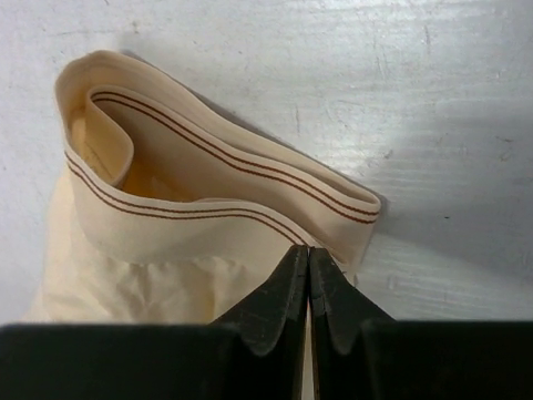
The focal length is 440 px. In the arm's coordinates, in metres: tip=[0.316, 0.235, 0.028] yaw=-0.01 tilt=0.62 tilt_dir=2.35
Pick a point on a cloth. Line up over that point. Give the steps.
Cloth: at (180, 208)
Spot straight below the gripper: (321, 226)
Gap right in the image ≈ -0.045 m
Gap up in the image ≈ 0.008 m
Image right, in the arm's axes = (cos(yaw), sin(yaw)) = (cos(-0.01), sin(-0.01)) = (1.000, -0.010)
Image up, in the arm's axes = (-sin(yaw), cos(yaw)) = (0.010, 1.000)
Move = gap right × image right + gap up × image up = -0.045 × (1.000, -0.010) + 0.008 × (0.010, 1.000) = (-0.045, 0.008) m
New position = tip + move = (0.316, 0.235) + (-0.045, 0.008) = (0.271, 0.243) m
Distance to move = √((-0.045)² + 0.008²) = 0.046 m
Lined up to begin with (within 0.02 m)? 0.046 ≥ 0.02, so no
